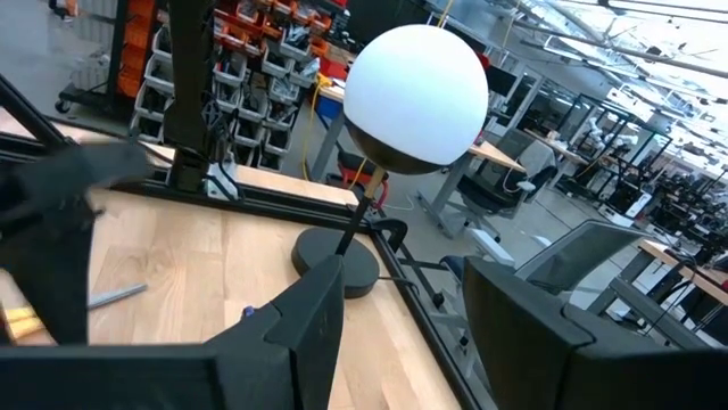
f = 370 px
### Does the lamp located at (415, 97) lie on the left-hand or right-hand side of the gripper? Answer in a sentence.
To center on the lamp located at (415, 97), the arm must translate right.

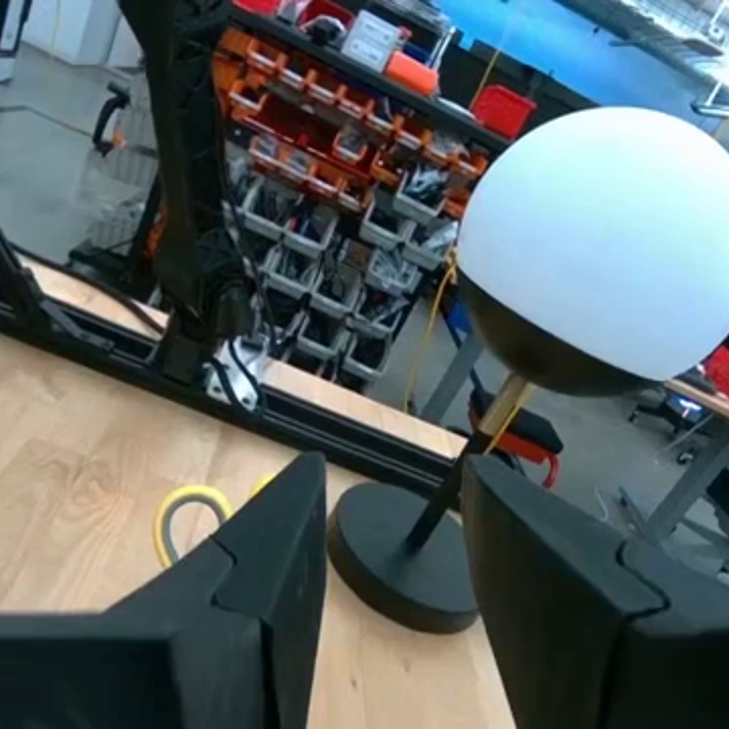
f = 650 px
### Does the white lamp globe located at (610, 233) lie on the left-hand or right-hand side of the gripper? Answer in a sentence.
To center on the white lamp globe located at (610, 233), the arm must translate right.

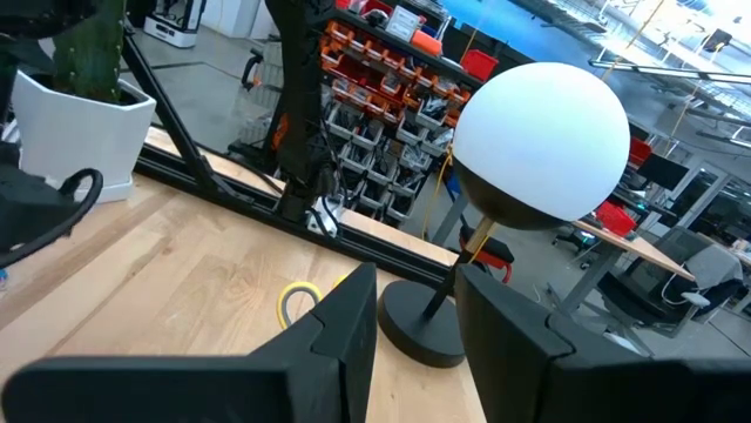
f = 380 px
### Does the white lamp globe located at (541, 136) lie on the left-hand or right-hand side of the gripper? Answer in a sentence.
To center on the white lamp globe located at (541, 136), the arm must translate right.

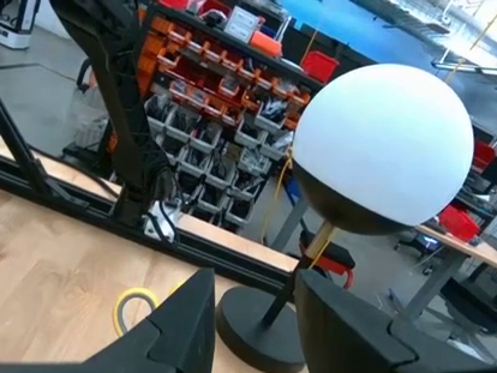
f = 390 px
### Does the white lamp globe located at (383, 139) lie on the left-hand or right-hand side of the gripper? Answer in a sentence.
To center on the white lamp globe located at (383, 139), the arm must translate right.

